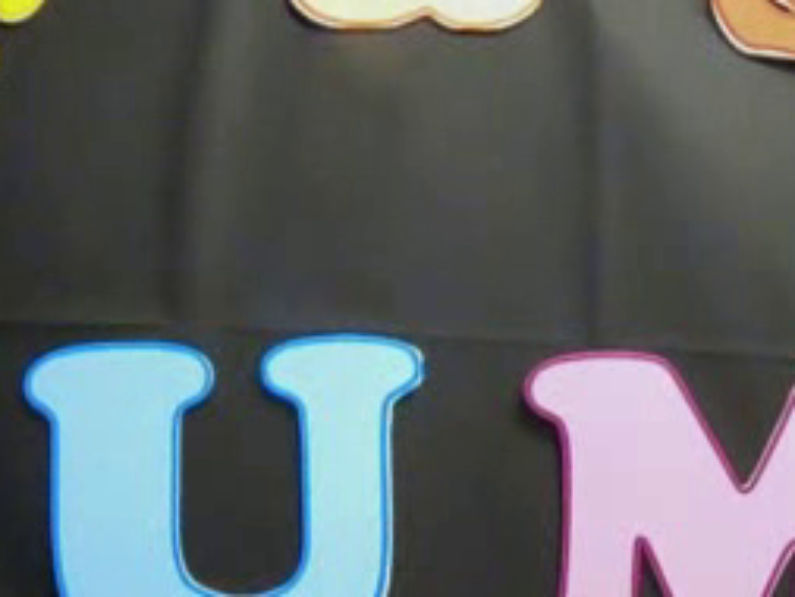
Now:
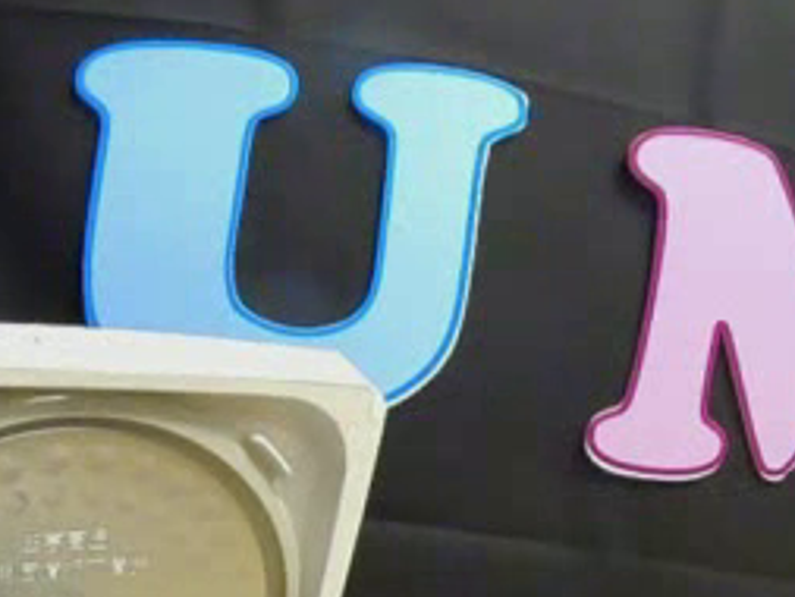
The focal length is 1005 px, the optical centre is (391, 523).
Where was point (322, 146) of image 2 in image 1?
[242, 426]
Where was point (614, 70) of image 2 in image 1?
[500, 305]
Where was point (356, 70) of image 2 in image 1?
[262, 350]
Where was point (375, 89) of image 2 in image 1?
[281, 367]
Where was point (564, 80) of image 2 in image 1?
[453, 326]
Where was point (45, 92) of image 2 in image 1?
[0, 401]
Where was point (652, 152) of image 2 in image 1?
[546, 383]
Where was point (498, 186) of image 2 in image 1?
[406, 442]
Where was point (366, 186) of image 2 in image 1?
[286, 460]
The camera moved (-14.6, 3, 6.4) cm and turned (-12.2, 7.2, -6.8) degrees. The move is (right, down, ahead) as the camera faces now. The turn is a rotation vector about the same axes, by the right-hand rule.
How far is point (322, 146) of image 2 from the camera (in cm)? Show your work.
In image 1: (242, 426)
Lens distortion: too large to triangulate
Depth ≈ 67.2 cm
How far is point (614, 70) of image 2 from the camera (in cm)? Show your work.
In image 1: (500, 305)
Lens distortion: too large to triangulate
Depth ≈ 68.6 cm
